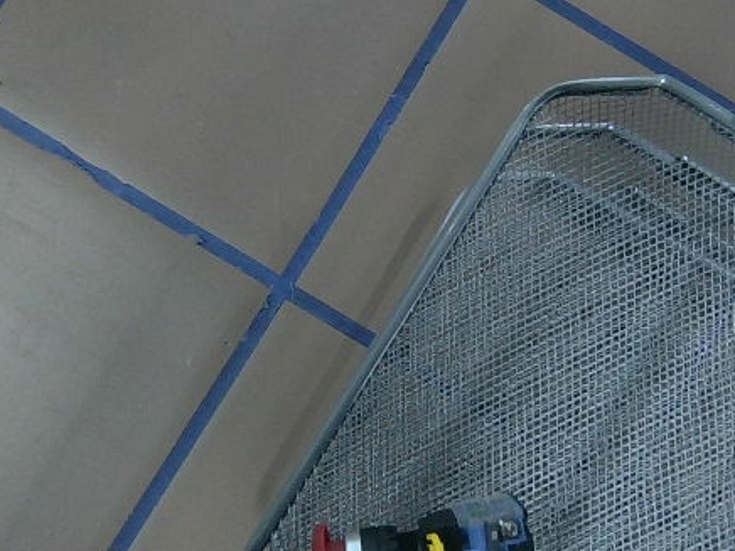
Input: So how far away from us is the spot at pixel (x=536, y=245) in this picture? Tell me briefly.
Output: Looks like 0.459 m.
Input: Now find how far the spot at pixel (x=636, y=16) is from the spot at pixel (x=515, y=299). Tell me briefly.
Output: Roughly 0.197 m.
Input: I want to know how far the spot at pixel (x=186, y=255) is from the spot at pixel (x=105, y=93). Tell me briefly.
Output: About 0.110 m.
